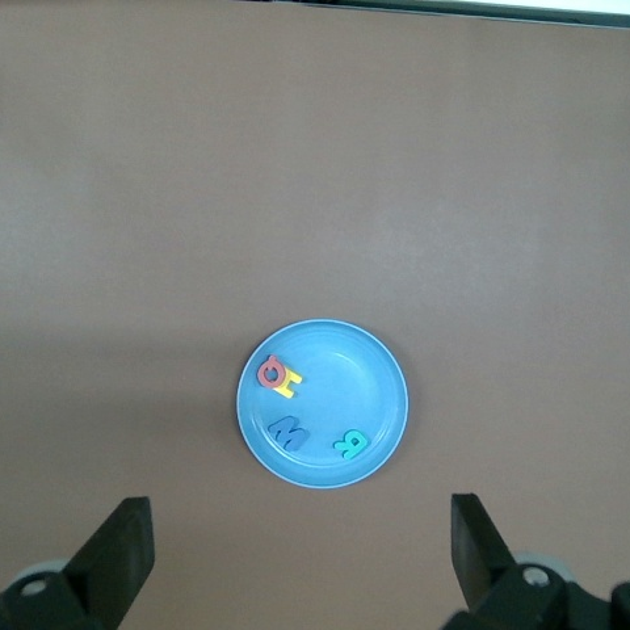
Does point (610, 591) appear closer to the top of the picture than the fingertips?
No.
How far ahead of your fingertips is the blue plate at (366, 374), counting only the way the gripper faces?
Still 44 centimeters.
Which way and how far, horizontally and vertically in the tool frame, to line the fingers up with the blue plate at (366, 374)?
Go 5 centimeters right and 6 centimeters down.
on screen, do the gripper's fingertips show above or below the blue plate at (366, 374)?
The gripper's fingertips appear below the blue plate at (366, 374) in the photo.
